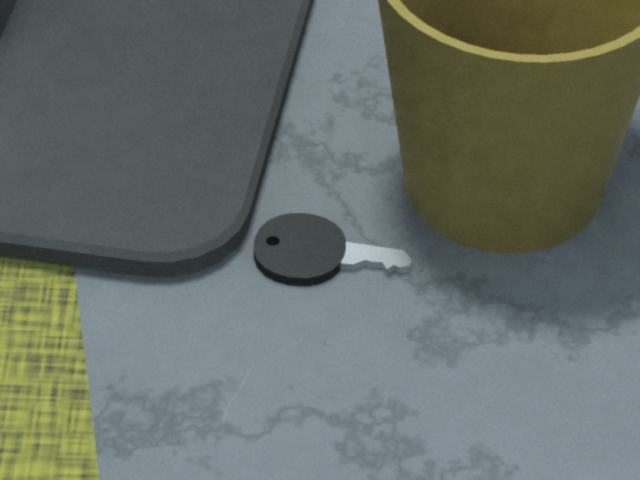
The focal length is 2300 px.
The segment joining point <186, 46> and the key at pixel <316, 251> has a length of nine centimetres.
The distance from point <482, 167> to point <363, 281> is five centimetres.
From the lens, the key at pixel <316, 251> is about sixty-six centimetres away.
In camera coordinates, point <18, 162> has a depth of sixty-seven centimetres.
